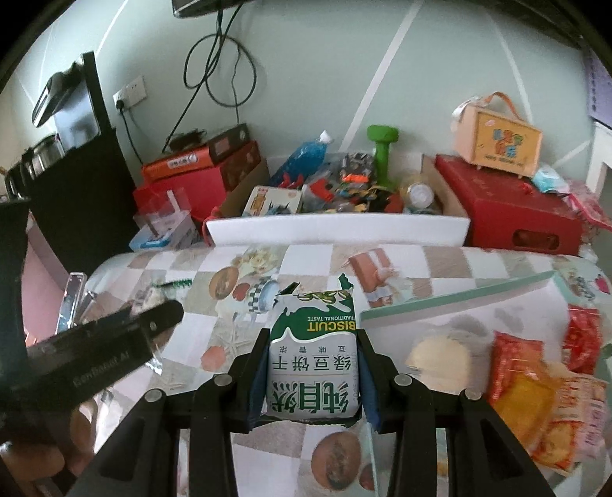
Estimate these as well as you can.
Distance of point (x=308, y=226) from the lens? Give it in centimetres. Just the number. 33.9
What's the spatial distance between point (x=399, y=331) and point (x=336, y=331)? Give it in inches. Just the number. 5.6
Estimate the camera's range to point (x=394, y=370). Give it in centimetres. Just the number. 7.9
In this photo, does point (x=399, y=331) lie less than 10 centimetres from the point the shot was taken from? Nope.
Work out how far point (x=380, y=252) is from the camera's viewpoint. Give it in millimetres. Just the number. 298
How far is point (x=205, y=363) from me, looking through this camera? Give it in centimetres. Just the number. 21.5
